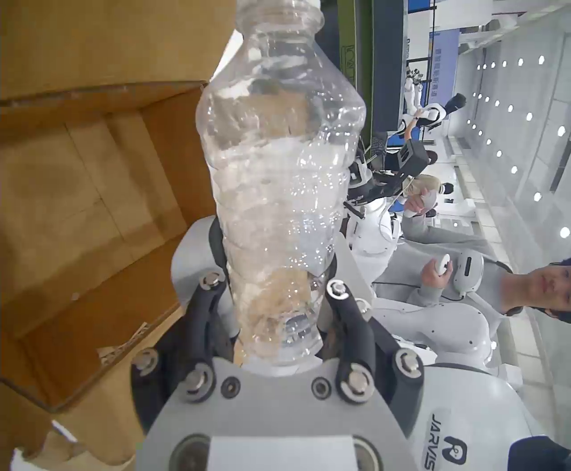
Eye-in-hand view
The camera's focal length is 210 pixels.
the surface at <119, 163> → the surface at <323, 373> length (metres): 0.39
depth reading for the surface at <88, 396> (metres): 0.19
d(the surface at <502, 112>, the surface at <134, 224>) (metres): 7.40
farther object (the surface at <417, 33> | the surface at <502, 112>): surface at <502, 112>
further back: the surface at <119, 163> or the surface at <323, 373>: surface at <119, 163>
